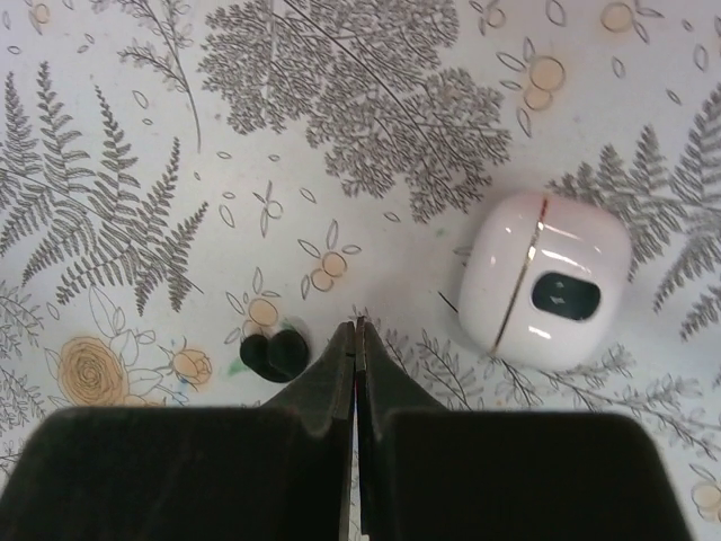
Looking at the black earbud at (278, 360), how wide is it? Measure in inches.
Probably around 0.8 in.
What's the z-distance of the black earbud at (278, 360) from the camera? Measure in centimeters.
Approximately 17.4 cm.
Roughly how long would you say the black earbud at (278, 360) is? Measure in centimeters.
2.8 cm, roughly.
